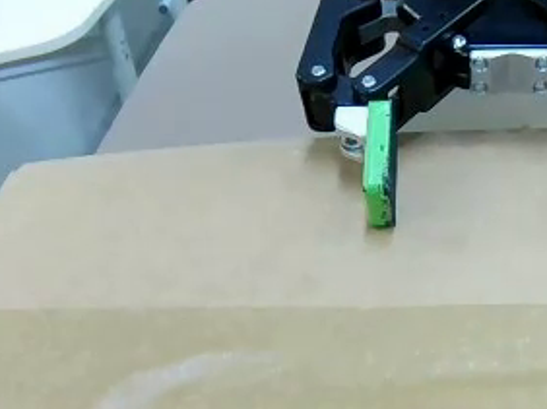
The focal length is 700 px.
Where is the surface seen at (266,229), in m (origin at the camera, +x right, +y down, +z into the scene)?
(-0.002, 0.008, 0.235)

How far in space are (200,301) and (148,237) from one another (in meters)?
0.04

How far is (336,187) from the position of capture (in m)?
0.25

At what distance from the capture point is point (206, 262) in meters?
0.23

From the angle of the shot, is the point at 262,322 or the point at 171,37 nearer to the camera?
the point at 262,322

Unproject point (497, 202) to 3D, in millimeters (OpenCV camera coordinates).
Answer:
(74, -2, 227)

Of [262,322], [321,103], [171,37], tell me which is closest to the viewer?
[262,322]

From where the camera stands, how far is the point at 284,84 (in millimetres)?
535

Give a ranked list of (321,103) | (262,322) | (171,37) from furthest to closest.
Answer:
(171,37), (321,103), (262,322)

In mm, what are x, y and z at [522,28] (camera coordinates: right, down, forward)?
(89, -67, 242)

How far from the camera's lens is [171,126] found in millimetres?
510

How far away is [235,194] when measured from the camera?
0.25 m

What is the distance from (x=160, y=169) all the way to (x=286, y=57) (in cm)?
32.2

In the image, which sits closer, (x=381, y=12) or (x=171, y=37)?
(x=381, y=12)

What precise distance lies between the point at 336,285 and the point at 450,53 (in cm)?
9.8

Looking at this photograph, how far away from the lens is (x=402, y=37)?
0.24 m

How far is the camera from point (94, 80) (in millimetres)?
2191

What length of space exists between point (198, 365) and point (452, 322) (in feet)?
0.24

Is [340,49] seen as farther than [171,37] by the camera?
No

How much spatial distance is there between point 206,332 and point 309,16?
19.03 inches

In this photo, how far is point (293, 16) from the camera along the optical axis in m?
0.64

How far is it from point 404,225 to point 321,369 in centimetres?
6.3

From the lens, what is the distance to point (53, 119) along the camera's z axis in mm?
2028
